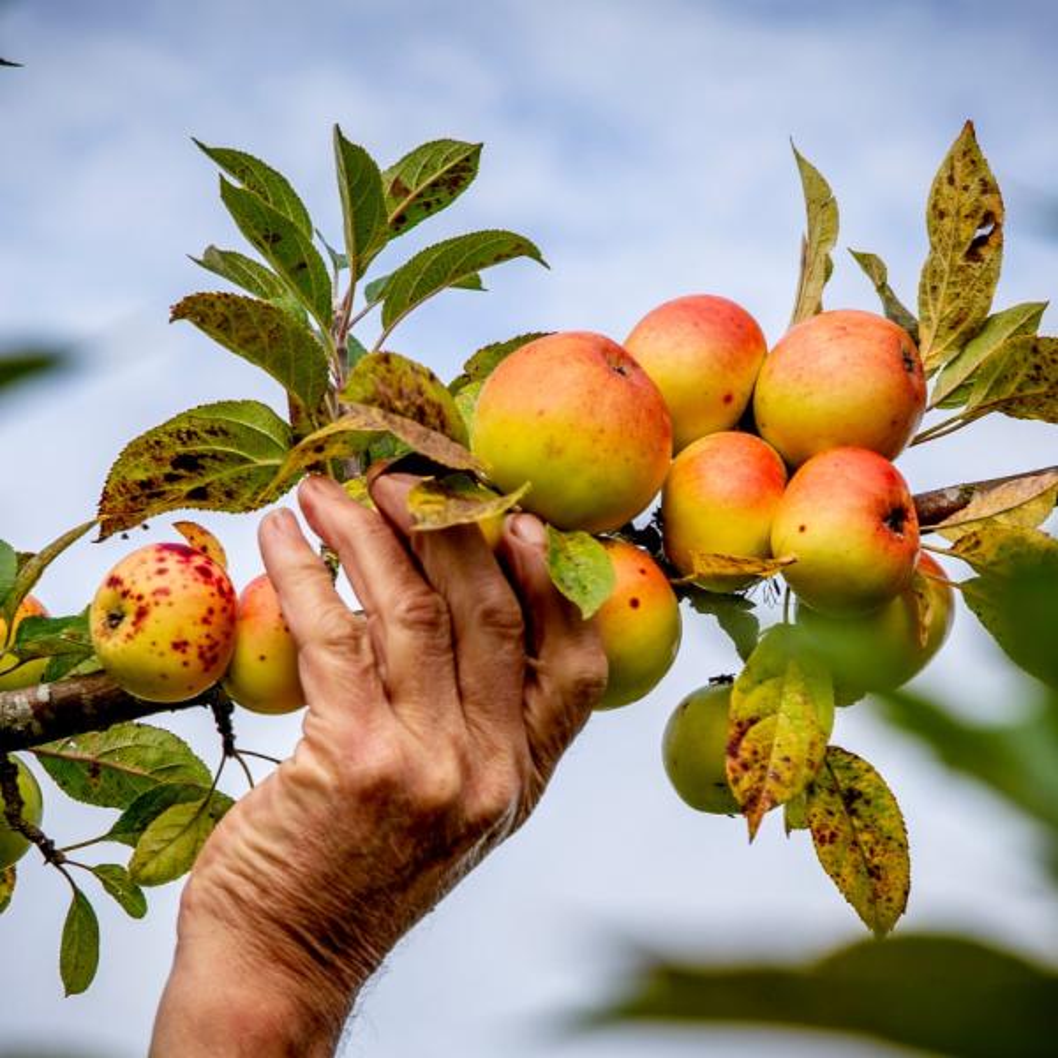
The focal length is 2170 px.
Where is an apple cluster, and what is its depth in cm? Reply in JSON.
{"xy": [729, 492], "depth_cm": 66.5}
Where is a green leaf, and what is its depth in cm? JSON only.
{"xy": [960, 251], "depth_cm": 73.4}
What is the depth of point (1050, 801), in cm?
32.3
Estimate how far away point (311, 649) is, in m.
0.664
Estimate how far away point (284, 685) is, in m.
0.716
